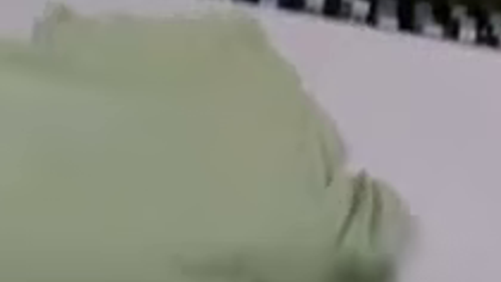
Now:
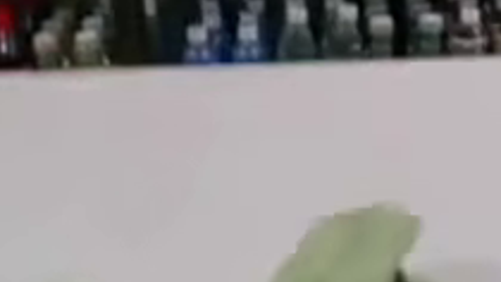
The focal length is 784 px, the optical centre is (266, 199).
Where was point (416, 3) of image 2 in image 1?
[422, 13]
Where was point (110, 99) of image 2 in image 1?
[167, 10]
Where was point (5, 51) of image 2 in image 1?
out of view
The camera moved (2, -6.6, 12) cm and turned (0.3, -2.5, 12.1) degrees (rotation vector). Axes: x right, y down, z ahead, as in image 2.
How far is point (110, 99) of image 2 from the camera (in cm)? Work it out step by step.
Match in image 1: (167, 10)
Lens distortion: small
With the camera's turn undone = (167, 10) rotated by (-0.3, 2.5, -12.1) degrees = (165, 37)
Disparity in y = 37 - 99 = -62 px
Pixels from centre = 37 - 199 = -162 px
Depth = (focal length * move down - pixels from centre * move ahead) / disparity = (784 * (-6.6) - (-162) * 12) / (-62) = (-5174.4 - (-1944)) / (-62) = -3230.4 / (-62) = 52.1 cm
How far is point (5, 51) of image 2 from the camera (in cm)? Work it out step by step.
Match in image 1: out of view, so can't triangulate
Depth by eye ≈ 128.0 cm
